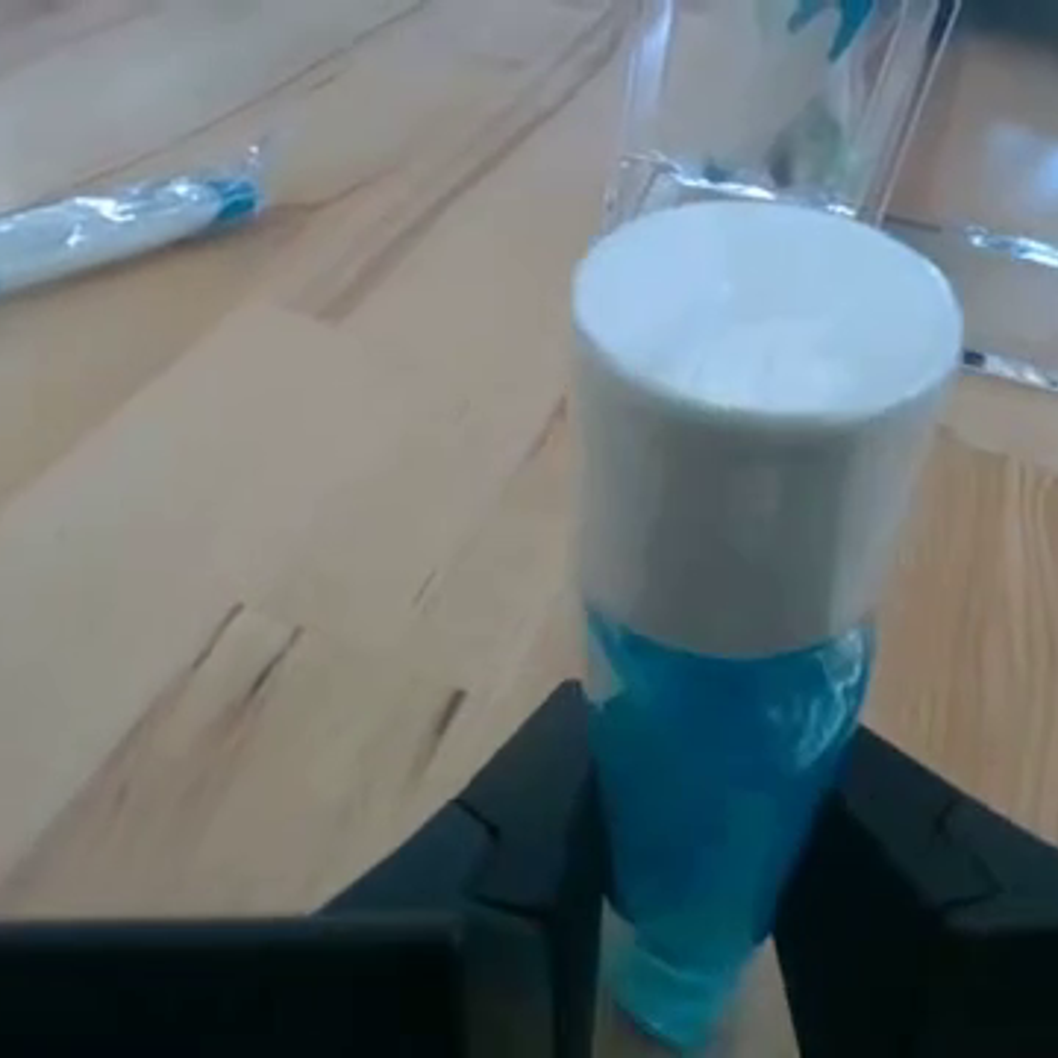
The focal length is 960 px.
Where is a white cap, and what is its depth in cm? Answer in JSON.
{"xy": [768, 321], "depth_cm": 5.4}
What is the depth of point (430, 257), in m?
0.22
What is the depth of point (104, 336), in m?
0.18
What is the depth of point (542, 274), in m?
0.22
